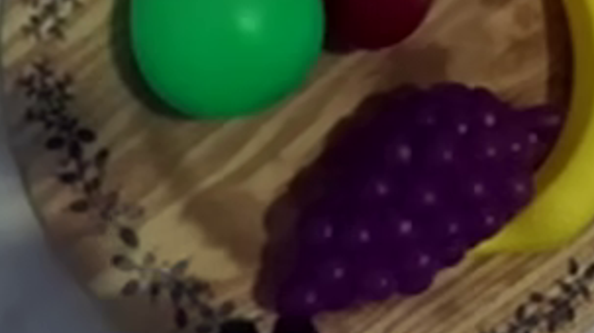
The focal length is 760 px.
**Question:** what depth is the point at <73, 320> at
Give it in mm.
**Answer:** around 301 mm

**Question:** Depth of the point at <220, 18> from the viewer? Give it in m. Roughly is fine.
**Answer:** around 0.25 m

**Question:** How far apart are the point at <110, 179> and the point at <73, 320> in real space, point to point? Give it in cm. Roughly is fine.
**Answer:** around 6 cm

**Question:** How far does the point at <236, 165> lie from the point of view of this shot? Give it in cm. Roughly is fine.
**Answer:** around 31 cm

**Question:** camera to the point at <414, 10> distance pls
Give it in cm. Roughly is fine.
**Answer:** around 29 cm

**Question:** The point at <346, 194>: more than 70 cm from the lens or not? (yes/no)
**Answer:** no

